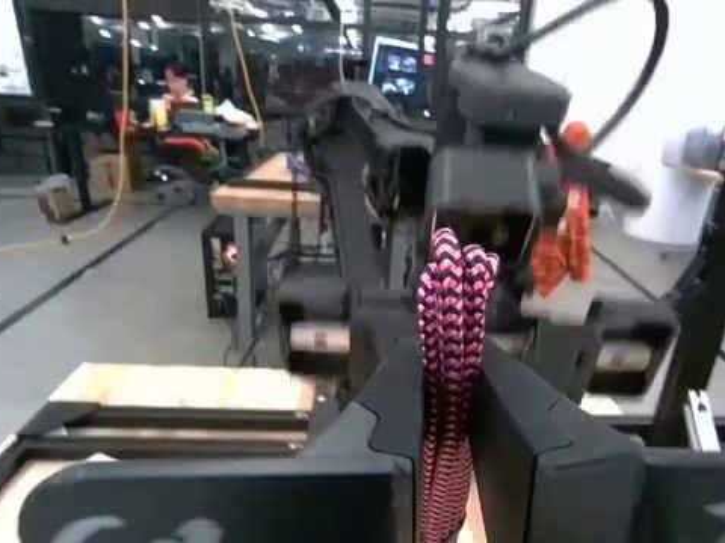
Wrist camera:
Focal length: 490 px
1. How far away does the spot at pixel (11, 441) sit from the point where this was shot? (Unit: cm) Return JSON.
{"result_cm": 55.0}
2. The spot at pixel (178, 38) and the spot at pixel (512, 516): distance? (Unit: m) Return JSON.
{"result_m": 4.583}
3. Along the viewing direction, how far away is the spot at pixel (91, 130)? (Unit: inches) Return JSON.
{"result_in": 151.9}
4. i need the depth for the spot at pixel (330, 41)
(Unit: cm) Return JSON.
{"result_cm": 402.1}
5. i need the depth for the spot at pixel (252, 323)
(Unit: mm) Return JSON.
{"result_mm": 1969}
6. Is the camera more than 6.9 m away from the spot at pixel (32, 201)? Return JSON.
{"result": false}
